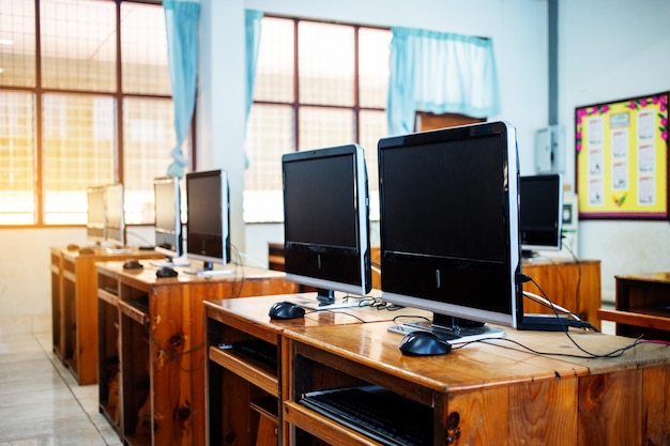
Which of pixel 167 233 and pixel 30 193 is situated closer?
pixel 167 233

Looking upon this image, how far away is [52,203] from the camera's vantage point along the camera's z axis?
21.9 feet

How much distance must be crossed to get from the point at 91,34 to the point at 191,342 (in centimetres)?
466

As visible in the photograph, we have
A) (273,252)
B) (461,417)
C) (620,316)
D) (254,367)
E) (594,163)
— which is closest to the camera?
(461,417)

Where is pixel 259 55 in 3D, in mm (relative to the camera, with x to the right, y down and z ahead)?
(-761, -1694, 7250)

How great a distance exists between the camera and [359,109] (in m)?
7.75

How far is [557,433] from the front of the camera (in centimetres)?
137

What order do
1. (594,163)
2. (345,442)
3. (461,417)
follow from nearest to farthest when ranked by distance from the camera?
(461,417), (345,442), (594,163)

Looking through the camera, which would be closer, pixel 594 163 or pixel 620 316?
pixel 620 316

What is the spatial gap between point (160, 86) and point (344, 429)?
597 centimetres

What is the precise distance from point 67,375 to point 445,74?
16.8ft

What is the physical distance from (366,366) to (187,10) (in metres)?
5.93

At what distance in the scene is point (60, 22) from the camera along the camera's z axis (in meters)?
6.61

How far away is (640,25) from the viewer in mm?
6941

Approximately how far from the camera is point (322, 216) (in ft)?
7.81

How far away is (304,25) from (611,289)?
13.5 ft

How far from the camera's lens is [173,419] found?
297cm

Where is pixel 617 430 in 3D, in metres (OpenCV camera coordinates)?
(0.56, 0.41, 1.43)

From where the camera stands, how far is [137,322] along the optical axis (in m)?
3.42

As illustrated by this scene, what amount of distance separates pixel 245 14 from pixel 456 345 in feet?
19.3

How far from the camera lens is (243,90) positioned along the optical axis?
6641 millimetres

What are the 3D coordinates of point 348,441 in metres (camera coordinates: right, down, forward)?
(0.03, 0.47, 1.55)

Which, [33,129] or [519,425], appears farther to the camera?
[33,129]
